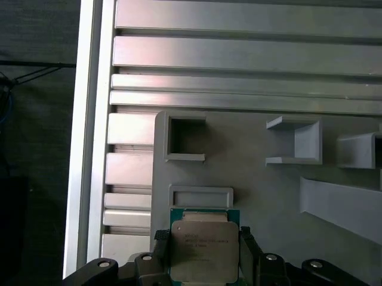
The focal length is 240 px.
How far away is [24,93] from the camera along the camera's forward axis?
3.636 feet

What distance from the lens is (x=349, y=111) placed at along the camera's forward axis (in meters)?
0.234

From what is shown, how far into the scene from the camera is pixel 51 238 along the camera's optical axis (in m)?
1.057

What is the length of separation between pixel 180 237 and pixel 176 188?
69 millimetres

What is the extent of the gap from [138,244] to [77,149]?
4.37 inches

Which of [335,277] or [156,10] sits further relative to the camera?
[156,10]

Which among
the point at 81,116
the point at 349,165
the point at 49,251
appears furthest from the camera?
the point at 49,251

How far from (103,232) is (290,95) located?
0.759 ft

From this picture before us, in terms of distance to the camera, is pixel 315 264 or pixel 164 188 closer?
pixel 315 264

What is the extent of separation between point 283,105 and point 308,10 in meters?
0.103

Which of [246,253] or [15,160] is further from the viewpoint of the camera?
[15,160]

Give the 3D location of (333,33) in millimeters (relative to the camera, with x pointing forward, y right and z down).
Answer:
(239, 146, -114)

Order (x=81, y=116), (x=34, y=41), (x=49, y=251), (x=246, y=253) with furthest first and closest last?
(x=34, y=41), (x=49, y=251), (x=81, y=116), (x=246, y=253)

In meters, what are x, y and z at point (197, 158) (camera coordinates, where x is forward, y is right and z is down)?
(0.188, 0.006, 0.011)

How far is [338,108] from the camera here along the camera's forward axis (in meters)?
0.235

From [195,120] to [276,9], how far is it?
0.153 m

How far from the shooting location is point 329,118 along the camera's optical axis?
0.228 meters

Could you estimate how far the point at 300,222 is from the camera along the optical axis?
222 mm

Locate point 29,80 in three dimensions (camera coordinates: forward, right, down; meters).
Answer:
(1.007, -0.686, -0.281)

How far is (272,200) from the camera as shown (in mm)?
224

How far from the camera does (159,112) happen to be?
0.230 m

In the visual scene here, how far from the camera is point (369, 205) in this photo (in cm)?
13.9

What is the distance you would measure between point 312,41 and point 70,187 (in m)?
0.286
